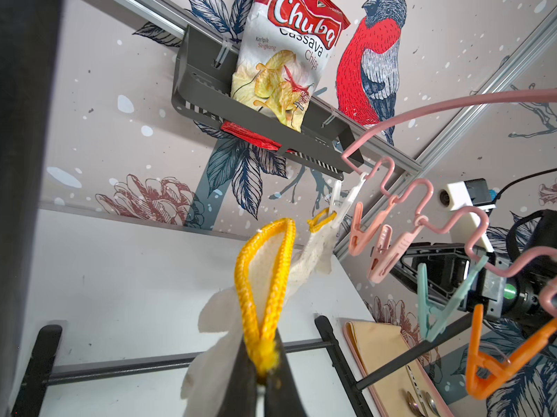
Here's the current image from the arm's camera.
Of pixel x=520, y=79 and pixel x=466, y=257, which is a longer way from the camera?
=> pixel x=520, y=79
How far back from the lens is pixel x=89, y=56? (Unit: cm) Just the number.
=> 36.8
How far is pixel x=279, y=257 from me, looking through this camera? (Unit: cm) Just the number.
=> 10.5
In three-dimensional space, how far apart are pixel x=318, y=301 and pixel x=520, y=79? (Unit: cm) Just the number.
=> 79.2
